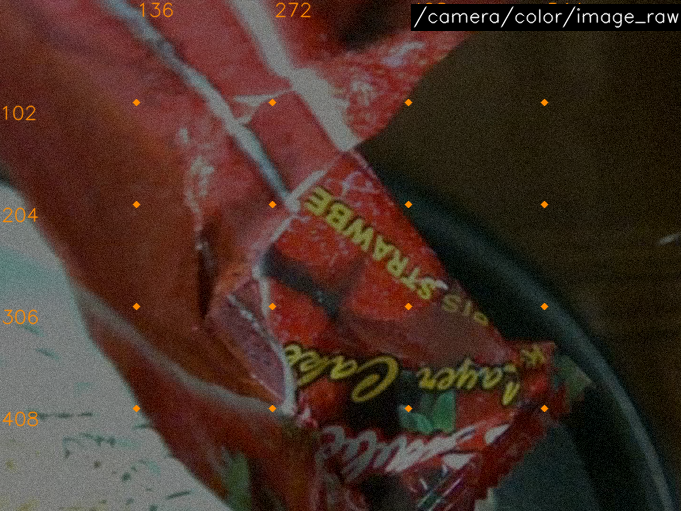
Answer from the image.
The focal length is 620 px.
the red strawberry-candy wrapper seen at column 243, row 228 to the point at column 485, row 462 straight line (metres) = 0.06
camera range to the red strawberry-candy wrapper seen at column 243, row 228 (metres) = 0.10
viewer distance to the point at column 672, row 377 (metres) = 0.19
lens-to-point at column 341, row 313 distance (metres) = 0.10
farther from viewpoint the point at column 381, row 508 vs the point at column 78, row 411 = point at column 78, row 411
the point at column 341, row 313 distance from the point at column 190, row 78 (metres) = 0.05
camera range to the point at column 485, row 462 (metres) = 0.10
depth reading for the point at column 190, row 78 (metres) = 0.11
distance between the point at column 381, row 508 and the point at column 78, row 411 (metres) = 0.08
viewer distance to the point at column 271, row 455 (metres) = 0.09
